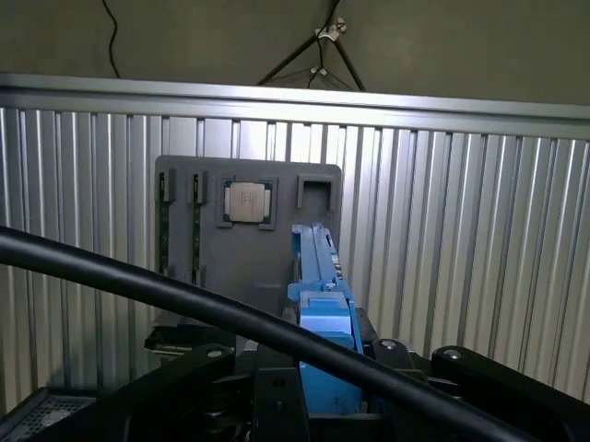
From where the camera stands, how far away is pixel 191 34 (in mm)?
1209

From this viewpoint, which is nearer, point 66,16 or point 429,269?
point 429,269

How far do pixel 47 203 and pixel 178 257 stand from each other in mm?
165

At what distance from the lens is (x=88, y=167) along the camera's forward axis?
16.17 inches

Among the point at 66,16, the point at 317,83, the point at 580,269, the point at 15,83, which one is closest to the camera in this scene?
the point at 15,83

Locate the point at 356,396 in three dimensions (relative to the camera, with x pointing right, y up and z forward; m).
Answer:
(0.019, -0.052, 0.110)

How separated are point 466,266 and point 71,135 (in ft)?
1.585

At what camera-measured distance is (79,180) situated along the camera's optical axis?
414 millimetres

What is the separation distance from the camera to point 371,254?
0.427m

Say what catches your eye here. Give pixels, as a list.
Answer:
- black cable [139, 285]

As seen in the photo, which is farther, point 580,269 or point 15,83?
point 580,269

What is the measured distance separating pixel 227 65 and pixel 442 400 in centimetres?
130.6

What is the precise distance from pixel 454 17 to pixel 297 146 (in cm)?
117.5

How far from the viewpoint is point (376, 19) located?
123.2 cm

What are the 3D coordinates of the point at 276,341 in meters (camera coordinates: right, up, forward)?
(-0.004, -0.025, 0.077)

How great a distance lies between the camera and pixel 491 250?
16.84 inches

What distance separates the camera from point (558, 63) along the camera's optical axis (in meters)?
1.259

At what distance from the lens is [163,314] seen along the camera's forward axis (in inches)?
16.47
